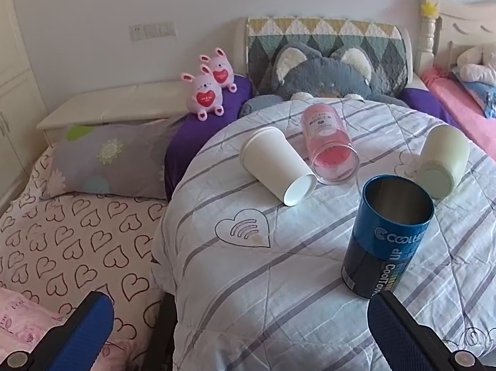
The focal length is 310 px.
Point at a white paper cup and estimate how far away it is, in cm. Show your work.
Position in the image: (278, 165)
Endpoints: (249, 137), (307, 193)
Size in pixels = sqrt((307 - 249)^2 + (193 - 137)^2) = 81 px
Physical size: about 10.4 cm
Distance = focal length * physical size / size in pixels = 310 * 10.4 / 81 = 39.8 cm
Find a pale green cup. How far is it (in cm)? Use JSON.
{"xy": [443, 160], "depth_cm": 34.2}
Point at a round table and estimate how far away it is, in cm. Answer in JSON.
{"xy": [295, 301], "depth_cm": 28.7}
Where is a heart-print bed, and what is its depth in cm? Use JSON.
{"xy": [71, 242], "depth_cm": 97.2}
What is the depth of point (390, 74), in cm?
103.7
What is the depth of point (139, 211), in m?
1.043
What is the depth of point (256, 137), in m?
0.393
